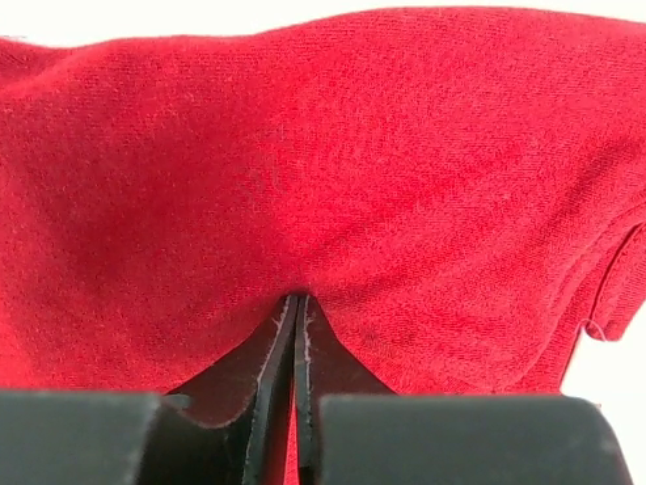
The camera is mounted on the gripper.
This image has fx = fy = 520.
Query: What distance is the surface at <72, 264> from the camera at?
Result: That's 13.0 centimetres.
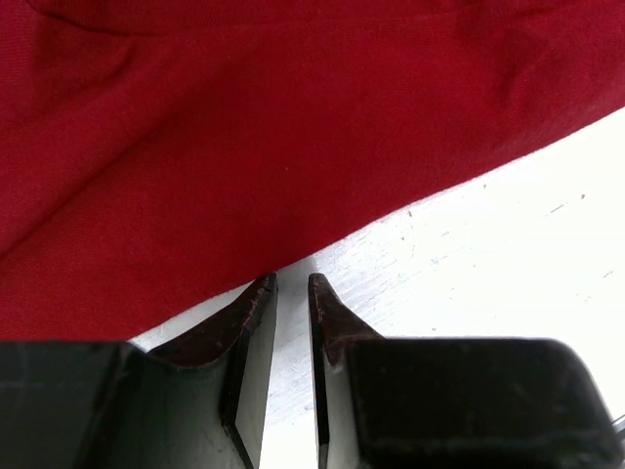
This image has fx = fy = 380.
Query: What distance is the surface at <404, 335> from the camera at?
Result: That's 17.3 centimetres.
